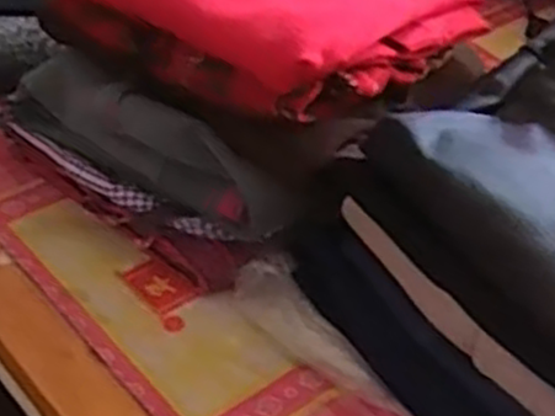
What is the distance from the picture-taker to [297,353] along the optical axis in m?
0.580

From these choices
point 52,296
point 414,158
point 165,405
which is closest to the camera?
point 414,158

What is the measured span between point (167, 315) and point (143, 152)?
0.109 m

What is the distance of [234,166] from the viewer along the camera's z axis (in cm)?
60.3

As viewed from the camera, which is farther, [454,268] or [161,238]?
[161,238]

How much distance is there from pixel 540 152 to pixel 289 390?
0.688 feet

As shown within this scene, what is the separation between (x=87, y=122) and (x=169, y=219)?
0.341 ft

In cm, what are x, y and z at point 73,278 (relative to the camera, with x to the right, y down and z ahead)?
(-13.6, 4.7, 62.9)

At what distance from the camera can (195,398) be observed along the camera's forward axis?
560 millimetres

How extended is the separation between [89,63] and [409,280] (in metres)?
0.280

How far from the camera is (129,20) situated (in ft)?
2.023

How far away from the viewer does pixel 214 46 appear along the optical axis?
554 mm

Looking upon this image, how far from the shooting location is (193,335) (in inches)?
23.42

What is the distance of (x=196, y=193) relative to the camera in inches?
24.02

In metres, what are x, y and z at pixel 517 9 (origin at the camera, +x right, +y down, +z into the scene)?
(0.249, -0.206, 0.939)

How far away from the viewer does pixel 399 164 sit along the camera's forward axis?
50.9 centimetres

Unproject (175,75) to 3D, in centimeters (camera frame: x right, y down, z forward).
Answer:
(-6.5, -8.5, 60.1)

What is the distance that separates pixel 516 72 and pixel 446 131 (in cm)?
10.4

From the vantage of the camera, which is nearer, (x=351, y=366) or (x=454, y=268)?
(x=454, y=268)

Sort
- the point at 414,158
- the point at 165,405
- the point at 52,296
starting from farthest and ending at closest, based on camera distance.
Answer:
1. the point at 52,296
2. the point at 165,405
3. the point at 414,158

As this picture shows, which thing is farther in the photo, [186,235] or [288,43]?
[186,235]

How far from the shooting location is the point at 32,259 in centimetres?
64.2

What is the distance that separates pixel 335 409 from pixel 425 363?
0.061 metres
